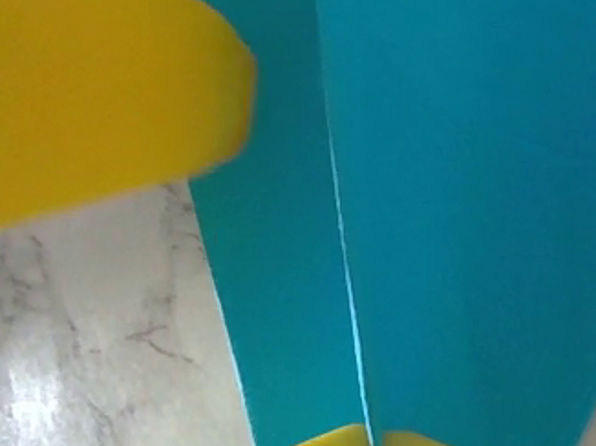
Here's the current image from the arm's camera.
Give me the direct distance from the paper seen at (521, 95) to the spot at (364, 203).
About 0.030 metres

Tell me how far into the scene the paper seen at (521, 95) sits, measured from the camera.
About 0.103 metres

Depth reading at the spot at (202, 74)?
About 0.077 metres

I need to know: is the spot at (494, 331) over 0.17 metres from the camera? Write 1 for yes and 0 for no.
0

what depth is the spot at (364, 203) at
About 0.114 metres

